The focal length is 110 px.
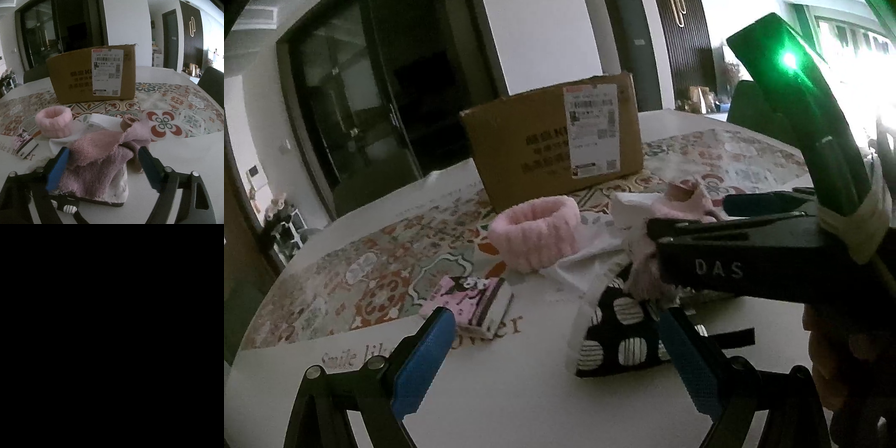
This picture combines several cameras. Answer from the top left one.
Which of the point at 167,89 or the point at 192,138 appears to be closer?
the point at 192,138

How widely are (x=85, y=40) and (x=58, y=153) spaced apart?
1709 mm

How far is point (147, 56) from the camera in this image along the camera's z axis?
4.269 feet

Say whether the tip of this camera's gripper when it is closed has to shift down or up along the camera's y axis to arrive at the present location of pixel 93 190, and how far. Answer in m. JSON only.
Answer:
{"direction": "down", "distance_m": 0.042}

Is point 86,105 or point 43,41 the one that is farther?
point 43,41

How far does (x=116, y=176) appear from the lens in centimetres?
11.5

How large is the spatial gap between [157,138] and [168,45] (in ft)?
11.799

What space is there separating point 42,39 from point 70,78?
70.05 inches

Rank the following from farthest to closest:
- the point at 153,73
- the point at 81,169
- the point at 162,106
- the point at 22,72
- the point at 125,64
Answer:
1. the point at 22,72
2. the point at 153,73
3. the point at 162,106
4. the point at 125,64
5. the point at 81,169

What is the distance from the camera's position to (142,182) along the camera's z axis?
124 mm

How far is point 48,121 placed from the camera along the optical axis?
0.170 meters

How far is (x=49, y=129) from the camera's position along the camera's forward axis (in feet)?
0.577

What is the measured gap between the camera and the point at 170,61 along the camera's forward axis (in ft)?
8.617

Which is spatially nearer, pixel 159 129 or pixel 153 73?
pixel 159 129

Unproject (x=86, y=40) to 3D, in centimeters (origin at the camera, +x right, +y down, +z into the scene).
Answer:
(-35.8, -109.9, 131.8)

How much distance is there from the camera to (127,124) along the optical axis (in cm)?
16.5

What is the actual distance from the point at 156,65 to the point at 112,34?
8.377 ft

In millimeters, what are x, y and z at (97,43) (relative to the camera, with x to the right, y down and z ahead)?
(-201, -1032, 1355)

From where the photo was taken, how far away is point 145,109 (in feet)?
0.869

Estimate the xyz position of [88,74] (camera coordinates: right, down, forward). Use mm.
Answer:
(-58, -96, 252)

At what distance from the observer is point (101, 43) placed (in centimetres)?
133.5

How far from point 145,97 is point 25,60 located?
212.1 centimetres

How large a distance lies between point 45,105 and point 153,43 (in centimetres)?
413.9

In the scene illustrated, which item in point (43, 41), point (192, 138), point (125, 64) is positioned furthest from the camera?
point (43, 41)

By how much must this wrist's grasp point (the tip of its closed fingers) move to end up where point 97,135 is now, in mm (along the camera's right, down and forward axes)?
(-10, -15, 5)

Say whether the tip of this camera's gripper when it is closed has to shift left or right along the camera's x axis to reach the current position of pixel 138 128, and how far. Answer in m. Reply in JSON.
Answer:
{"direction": "right", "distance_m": 0.048}

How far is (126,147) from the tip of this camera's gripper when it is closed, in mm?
32
